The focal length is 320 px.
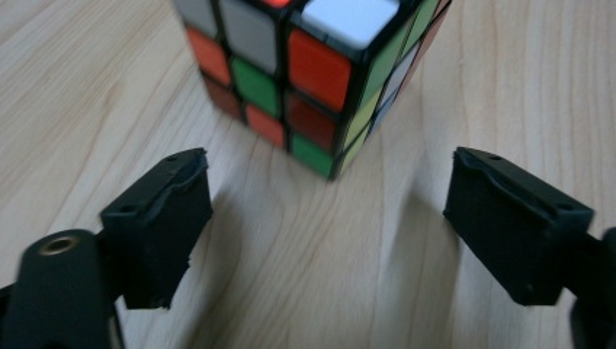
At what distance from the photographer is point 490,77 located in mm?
129

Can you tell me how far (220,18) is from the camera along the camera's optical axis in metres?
0.067

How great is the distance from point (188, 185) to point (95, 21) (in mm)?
109

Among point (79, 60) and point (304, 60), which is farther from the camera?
point (79, 60)

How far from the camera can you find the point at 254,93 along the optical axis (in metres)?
0.084

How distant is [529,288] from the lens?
0.066m

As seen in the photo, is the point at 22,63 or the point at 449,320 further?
the point at 22,63

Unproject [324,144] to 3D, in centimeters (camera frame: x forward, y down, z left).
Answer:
(8.8, -0.8, -0.5)

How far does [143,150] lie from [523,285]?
0.382 feet

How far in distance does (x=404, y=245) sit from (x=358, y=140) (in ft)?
0.118

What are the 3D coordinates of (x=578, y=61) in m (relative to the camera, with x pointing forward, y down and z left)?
(0.134, -0.048, -0.116)

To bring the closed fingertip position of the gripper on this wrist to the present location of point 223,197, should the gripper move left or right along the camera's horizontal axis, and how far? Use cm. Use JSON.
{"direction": "left", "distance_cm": 3.8}

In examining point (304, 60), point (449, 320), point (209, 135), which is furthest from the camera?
point (209, 135)

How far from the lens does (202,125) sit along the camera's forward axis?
114 mm

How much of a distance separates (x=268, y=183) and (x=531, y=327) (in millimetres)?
89

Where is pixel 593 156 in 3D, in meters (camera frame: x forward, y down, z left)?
(0.115, -0.007, -0.104)

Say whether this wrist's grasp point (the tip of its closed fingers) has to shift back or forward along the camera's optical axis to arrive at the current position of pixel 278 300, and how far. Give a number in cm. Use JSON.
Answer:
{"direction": "back", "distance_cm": 2.1}

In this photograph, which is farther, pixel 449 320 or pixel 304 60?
pixel 449 320

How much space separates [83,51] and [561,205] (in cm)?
16.5

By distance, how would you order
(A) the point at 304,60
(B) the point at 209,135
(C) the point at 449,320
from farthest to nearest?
1. (B) the point at 209,135
2. (C) the point at 449,320
3. (A) the point at 304,60

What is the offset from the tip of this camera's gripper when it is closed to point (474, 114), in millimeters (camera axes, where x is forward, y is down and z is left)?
(9, -25, -54)

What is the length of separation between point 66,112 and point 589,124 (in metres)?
0.197

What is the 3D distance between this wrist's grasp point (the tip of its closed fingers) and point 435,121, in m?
0.044

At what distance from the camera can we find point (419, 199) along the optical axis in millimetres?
105

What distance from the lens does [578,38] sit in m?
0.140

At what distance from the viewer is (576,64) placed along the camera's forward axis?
0.438 feet

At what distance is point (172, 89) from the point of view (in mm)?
121
